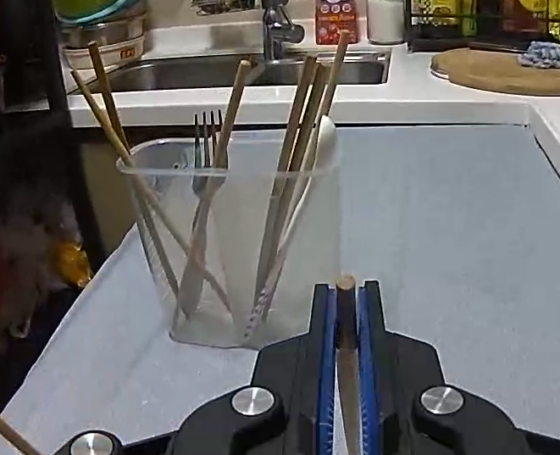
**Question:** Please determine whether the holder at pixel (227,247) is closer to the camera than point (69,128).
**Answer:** yes

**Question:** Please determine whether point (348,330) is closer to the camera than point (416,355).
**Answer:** no

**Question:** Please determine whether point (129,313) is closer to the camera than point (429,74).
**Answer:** yes

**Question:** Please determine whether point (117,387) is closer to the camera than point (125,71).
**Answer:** yes

